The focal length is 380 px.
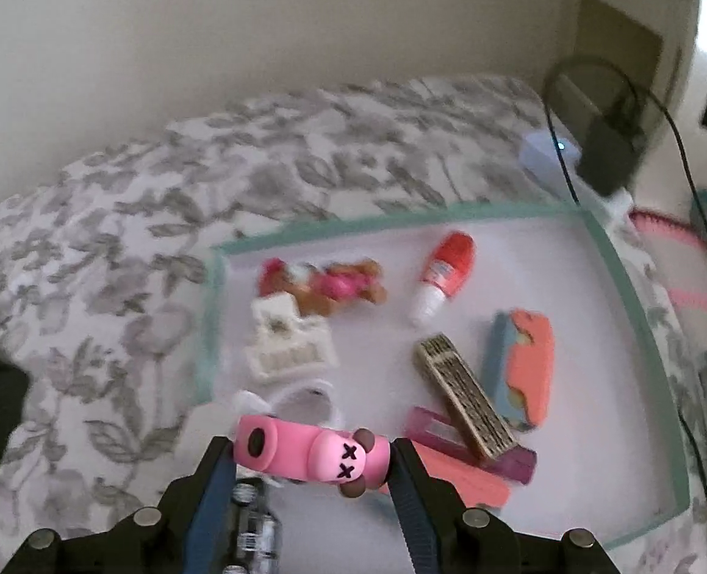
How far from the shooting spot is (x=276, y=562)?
15.6 cm

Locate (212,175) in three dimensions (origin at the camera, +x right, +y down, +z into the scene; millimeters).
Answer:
(-142, -121, 361)

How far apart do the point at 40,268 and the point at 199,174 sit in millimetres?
222

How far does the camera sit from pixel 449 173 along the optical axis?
12.86 inches

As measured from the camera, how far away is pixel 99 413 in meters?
0.226

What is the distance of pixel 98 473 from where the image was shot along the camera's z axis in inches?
7.83

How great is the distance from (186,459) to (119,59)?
537 millimetres

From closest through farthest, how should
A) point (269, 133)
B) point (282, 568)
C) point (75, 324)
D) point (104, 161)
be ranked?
point (282, 568), point (75, 324), point (269, 133), point (104, 161)

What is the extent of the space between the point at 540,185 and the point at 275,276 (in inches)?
10.14

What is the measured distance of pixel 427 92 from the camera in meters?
0.422

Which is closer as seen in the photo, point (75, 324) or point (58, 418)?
point (58, 418)

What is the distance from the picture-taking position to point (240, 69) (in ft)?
1.465

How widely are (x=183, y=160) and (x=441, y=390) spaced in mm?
372

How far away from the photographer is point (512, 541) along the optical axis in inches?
2.48

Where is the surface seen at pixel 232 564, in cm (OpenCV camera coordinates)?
(-5.7, 13.5, 14.0)

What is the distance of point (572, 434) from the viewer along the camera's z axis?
191 millimetres

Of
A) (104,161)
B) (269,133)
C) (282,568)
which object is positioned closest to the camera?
(282,568)

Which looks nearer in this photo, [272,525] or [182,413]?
[272,525]

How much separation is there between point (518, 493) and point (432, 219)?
0.622 feet

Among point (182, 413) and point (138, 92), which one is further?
point (138, 92)

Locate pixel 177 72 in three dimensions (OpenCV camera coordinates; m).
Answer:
(-0.232, -0.318, 0.428)

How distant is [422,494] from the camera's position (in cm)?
8.4

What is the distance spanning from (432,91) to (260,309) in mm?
372
